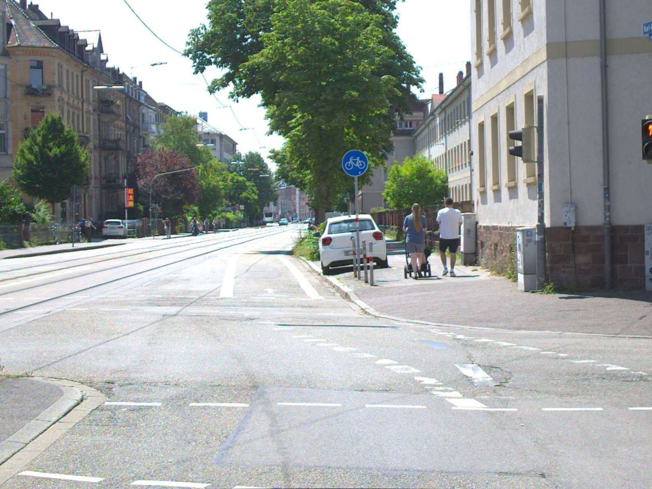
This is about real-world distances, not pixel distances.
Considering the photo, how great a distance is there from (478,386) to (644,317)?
7678 millimetres

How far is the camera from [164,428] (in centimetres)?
1015

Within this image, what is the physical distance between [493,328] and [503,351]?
3.98 meters

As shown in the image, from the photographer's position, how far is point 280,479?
820 centimetres

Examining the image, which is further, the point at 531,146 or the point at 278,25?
the point at 278,25

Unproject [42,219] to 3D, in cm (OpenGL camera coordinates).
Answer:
(-1537, 133, -7580)

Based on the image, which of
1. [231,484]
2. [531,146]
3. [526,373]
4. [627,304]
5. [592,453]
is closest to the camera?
[231,484]

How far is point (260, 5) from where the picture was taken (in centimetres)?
6041

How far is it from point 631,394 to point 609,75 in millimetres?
11813

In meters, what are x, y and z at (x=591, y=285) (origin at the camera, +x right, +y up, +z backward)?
(4.37, -0.67, -23.00)

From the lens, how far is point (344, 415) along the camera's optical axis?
420 inches

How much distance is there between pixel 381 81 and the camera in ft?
169

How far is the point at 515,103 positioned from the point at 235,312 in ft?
31.9

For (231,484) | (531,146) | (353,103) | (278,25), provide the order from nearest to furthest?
(231,484), (531,146), (353,103), (278,25)

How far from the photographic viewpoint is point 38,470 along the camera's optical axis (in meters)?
8.47

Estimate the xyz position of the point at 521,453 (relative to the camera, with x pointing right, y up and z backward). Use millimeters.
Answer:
(1293, -1373, -9243)

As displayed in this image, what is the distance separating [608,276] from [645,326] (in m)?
4.18

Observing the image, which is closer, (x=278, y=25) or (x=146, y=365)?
(x=146, y=365)

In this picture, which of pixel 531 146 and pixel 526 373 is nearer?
pixel 526 373

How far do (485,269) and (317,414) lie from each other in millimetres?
21618

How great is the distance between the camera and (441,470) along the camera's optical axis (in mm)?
8677

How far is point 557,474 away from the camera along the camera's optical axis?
8.62m

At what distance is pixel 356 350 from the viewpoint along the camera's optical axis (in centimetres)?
1559
